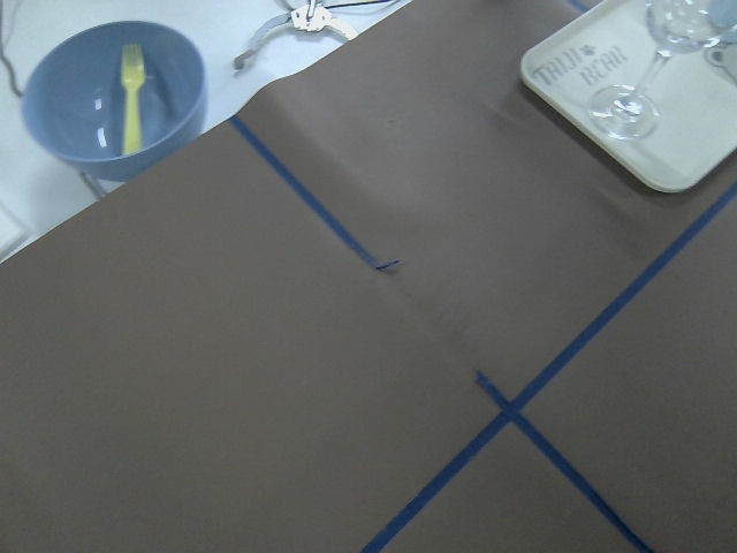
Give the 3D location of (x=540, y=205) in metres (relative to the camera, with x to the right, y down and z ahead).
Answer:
(0.164, -0.071, 0.513)

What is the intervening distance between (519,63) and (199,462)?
0.507 meters

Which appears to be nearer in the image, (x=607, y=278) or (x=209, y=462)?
(x=209, y=462)

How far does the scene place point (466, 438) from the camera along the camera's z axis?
1.403 feet

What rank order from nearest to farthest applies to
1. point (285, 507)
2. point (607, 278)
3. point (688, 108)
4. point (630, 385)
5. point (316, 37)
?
point (285, 507) < point (630, 385) < point (607, 278) < point (688, 108) < point (316, 37)

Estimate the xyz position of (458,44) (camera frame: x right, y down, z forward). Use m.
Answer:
(0.099, -0.261, 0.594)

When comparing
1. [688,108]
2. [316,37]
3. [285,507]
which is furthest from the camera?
[316,37]

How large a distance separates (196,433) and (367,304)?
0.176 m

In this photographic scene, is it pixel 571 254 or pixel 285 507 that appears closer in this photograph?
pixel 285 507

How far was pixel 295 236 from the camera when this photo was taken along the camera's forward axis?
19.68 inches

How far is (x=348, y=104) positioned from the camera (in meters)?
0.561

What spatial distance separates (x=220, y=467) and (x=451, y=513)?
18.2cm

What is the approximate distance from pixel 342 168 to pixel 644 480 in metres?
0.376

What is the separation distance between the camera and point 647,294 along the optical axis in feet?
1.563

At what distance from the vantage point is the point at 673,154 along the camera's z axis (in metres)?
0.534

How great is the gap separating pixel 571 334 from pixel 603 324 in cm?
3.1

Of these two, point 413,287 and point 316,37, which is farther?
point 316,37

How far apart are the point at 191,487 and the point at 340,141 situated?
0.345 m

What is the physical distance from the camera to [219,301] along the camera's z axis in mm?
474

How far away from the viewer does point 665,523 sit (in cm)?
40.4

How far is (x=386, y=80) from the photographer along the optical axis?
0.573m

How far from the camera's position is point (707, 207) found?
0.512 metres

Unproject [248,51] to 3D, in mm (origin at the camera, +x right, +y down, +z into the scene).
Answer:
(-139, -262, 615)
